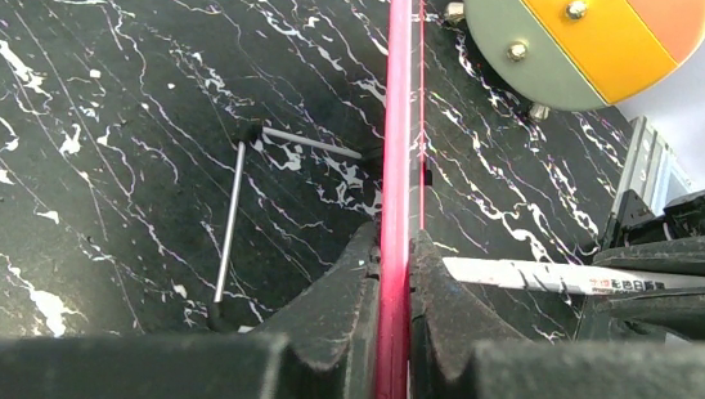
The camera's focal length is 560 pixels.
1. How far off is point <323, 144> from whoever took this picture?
Roughly 45.6cm from the viewpoint.
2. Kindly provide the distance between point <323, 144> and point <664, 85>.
Around 61.9cm, point to point.
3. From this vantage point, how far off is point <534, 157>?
About 63.1cm.
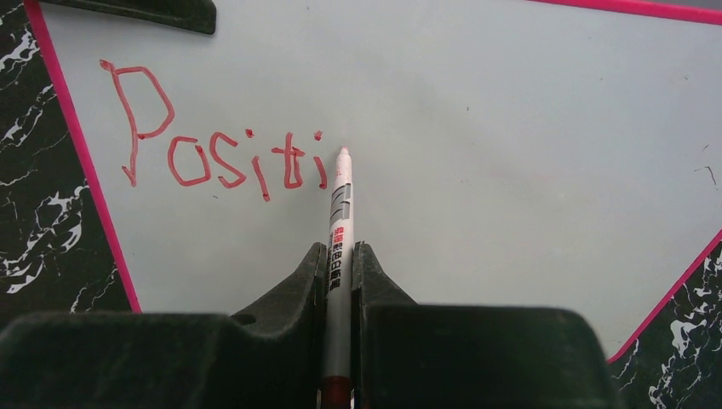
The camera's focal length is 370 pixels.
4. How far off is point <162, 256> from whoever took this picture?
Roughly 23.9cm from the viewpoint.
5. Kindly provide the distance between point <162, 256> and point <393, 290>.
Around 20.0cm, point to point.
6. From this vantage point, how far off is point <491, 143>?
About 20.9cm.
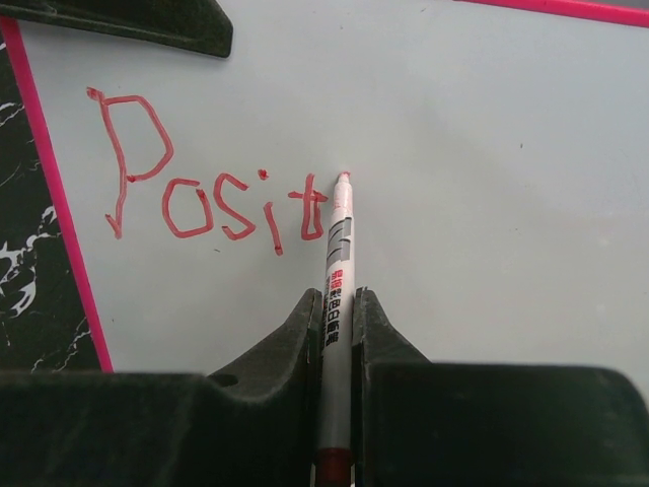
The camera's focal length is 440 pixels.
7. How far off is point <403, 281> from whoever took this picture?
Roughly 23.3cm from the viewpoint.
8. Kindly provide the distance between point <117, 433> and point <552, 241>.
Around 23.1cm, point to point.
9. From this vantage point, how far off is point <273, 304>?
About 23.9cm.
